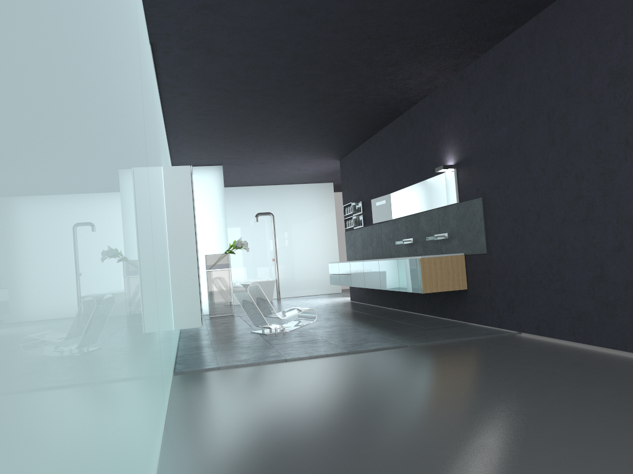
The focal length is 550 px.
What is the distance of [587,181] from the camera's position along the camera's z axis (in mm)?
5745

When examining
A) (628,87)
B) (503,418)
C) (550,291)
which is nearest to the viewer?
(503,418)

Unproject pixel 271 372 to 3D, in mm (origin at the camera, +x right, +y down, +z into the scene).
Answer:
(-480, 1326, 5872)

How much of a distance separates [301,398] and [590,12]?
4756 mm

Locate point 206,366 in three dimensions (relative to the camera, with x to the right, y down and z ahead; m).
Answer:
(-1.29, 1.38, 6.40)

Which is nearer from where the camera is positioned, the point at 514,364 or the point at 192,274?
the point at 514,364

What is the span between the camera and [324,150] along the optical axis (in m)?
13.2

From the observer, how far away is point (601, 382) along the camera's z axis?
4.40m

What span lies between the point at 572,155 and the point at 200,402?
461 centimetres

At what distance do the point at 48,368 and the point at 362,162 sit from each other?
40.0 feet

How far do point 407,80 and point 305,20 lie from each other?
9.22 feet

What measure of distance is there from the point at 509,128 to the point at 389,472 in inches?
211

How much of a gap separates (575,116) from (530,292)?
220 centimetres

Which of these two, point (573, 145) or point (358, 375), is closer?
point (358, 375)

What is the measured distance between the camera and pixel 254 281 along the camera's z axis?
17.7 meters

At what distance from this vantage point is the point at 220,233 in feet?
45.8

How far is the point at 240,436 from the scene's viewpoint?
3728mm

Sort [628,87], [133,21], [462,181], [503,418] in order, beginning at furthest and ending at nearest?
[462,181], [628,87], [133,21], [503,418]

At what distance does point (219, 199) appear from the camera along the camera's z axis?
13978 mm

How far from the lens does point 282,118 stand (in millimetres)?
9989

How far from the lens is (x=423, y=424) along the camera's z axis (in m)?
3.67

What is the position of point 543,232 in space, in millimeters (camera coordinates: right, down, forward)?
(2697, -197, 6524)

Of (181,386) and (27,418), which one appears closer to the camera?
(27,418)
